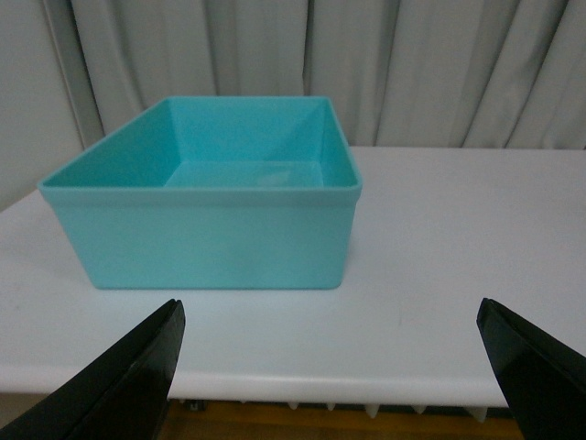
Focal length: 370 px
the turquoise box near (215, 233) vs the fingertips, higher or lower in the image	higher
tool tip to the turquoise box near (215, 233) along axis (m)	0.17
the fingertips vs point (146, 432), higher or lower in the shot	higher
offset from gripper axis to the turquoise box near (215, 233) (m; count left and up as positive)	+0.07, -0.08
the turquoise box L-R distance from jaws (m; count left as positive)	+0.07
